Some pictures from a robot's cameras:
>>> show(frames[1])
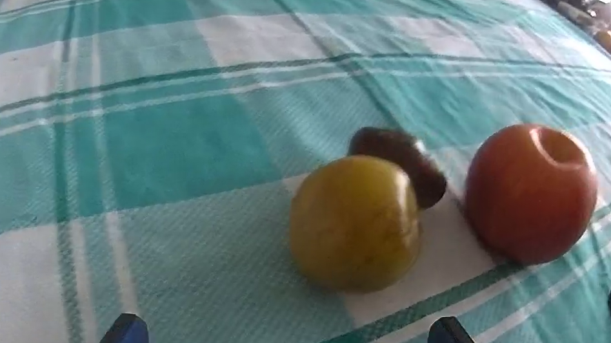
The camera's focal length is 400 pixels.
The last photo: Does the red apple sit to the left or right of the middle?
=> right
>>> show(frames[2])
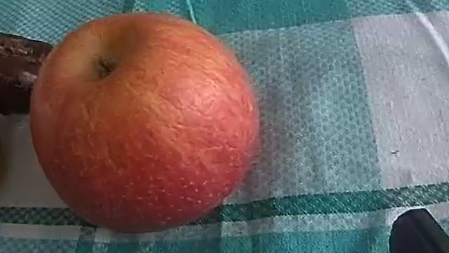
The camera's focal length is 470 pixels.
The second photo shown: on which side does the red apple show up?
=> left
